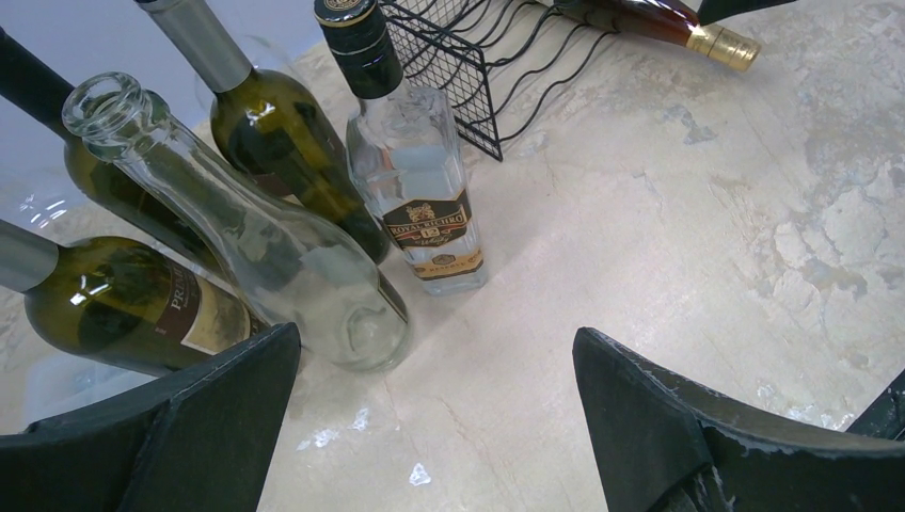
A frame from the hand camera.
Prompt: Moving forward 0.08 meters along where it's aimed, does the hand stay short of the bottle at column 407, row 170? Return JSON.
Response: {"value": true}

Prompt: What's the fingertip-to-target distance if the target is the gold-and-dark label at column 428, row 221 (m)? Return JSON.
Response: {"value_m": 0.172}

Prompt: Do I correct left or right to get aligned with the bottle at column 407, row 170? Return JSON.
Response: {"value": "left"}

